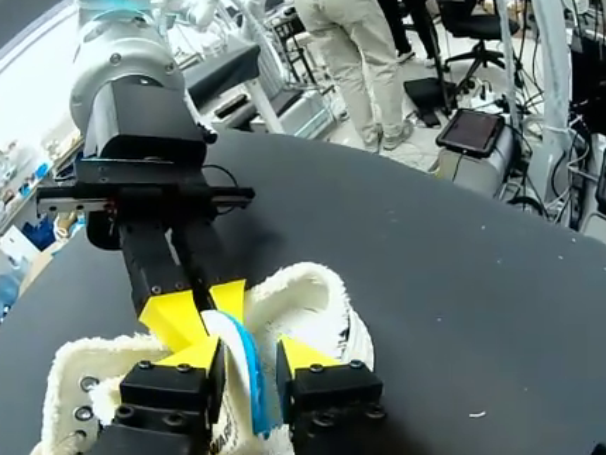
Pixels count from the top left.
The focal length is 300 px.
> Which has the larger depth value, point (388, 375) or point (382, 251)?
point (382, 251)
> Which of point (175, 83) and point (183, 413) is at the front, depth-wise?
point (183, 413)
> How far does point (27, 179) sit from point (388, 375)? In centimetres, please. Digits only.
478.1
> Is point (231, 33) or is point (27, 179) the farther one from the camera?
point (27, 179)
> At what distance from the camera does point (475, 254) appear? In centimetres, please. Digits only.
16.3
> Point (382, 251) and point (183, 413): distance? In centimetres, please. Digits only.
15.7
